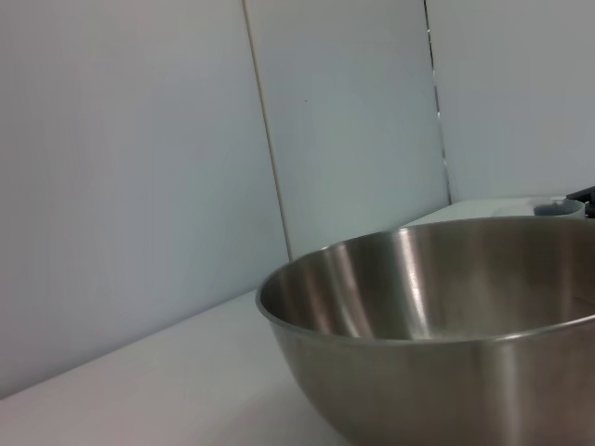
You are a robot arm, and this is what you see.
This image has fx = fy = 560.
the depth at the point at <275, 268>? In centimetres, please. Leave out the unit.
70.3
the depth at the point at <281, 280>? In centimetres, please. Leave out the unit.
35.3
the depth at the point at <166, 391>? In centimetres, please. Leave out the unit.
43.7
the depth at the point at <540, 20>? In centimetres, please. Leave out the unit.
78.1
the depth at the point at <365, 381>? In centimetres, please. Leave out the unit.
22.9
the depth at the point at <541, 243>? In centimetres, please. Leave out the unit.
36.1
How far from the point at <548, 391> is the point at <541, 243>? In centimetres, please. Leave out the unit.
16.9
